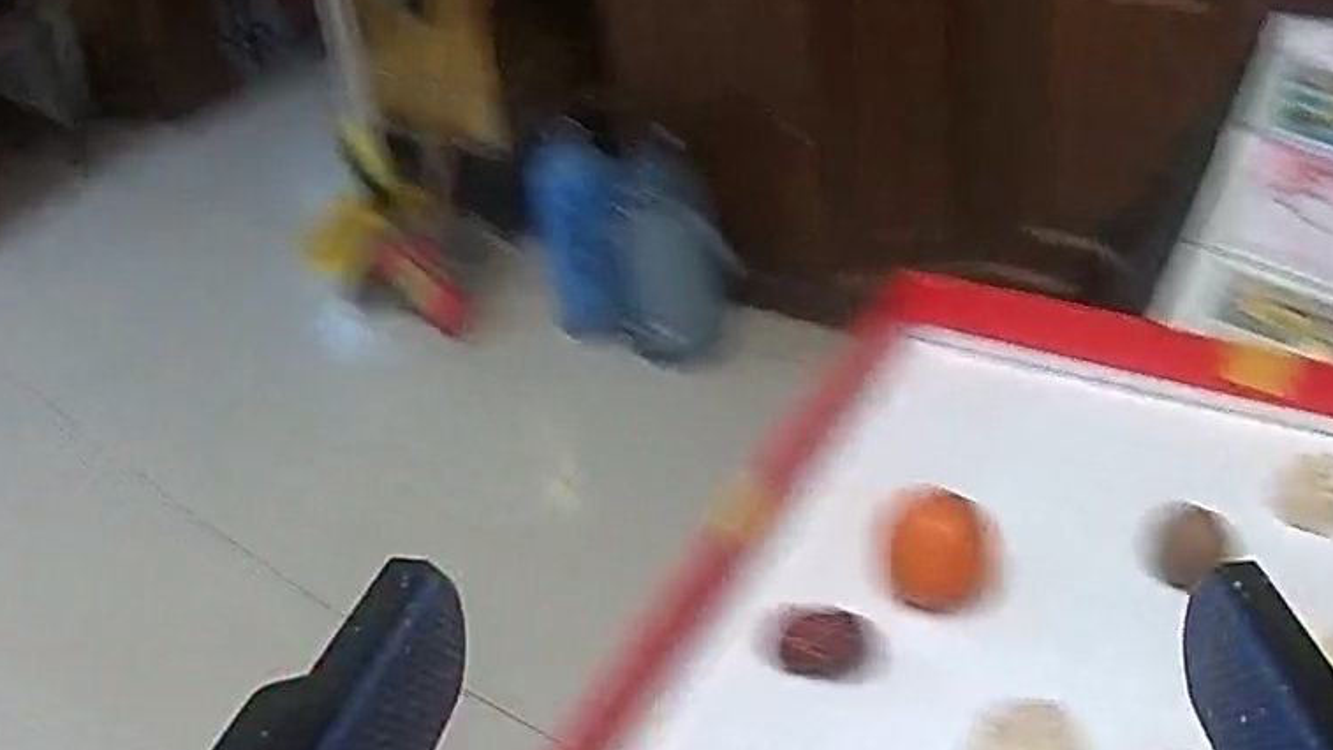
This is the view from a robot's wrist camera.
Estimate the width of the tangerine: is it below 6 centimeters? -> yes
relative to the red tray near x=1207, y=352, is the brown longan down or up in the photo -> down
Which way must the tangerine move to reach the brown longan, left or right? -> right
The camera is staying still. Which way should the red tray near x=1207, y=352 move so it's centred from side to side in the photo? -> left
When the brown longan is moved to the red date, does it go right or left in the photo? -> left
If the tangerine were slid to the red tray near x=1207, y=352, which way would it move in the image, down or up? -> up
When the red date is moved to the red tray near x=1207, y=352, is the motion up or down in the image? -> up
